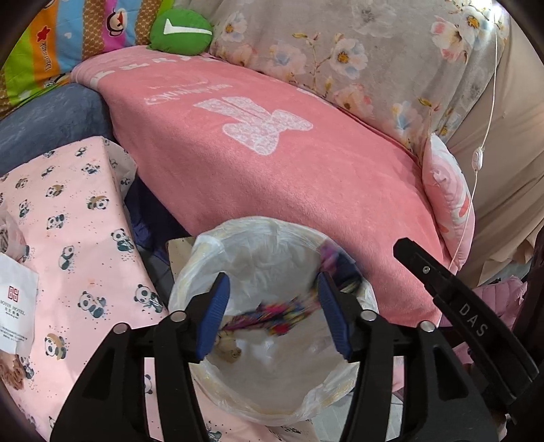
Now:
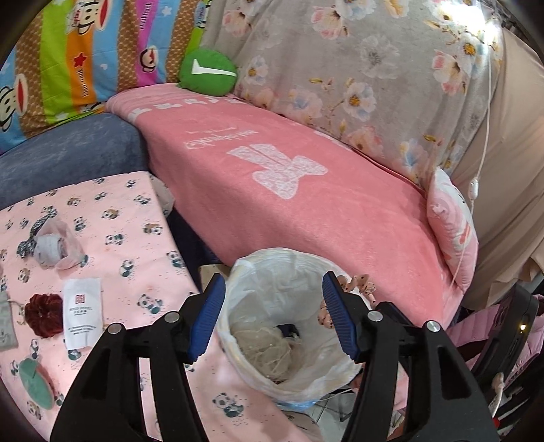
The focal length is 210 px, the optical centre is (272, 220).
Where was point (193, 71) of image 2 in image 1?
[165, 31]
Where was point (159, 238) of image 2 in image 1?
[104, 214]
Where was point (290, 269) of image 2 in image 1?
[271, 242]
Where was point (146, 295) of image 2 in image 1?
[87, 293]
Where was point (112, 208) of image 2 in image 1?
[57, 184]
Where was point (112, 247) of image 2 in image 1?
[52, 231]
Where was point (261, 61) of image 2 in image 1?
[239, 16]
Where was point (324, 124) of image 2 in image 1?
[307, 81]
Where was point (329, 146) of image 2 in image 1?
[313, 103]
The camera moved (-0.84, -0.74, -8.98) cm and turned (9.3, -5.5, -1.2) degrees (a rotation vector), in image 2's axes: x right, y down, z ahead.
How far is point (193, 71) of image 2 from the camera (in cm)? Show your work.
In image 1: (165, 31)
Lens distortion: too large to triangulate
Depth by eye ≈ 89.4 cm
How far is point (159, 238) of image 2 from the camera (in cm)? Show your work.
In image 1: (104, 214)
Lens distortion: too large to triangulate
Depth by eye ≈ 31.8 cm
